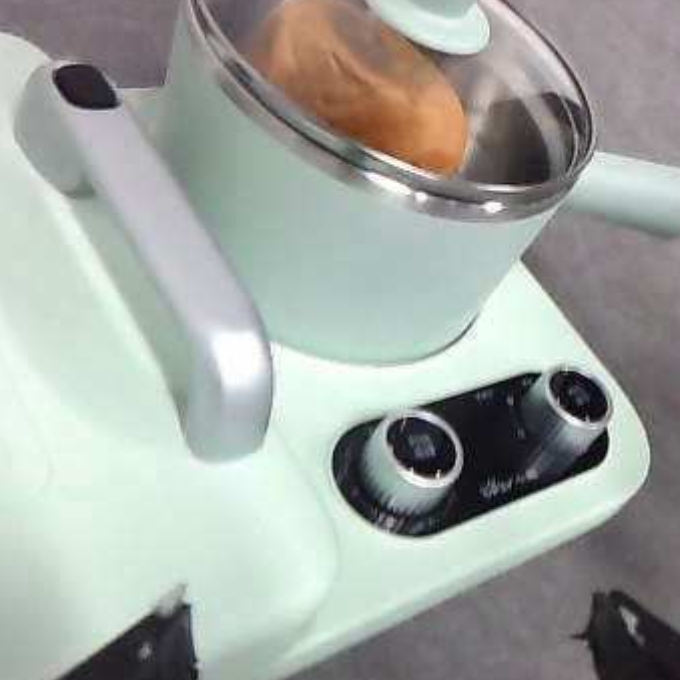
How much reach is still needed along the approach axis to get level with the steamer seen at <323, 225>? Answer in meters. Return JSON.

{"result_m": 0.193}

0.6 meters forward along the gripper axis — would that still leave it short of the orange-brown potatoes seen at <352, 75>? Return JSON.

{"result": false}

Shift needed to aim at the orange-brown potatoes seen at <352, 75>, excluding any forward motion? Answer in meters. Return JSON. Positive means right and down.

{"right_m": -0.017, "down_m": -0.068}

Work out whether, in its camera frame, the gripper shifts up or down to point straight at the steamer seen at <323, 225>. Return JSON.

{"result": "up"}

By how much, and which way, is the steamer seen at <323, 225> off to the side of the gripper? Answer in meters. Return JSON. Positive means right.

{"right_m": -0.025}

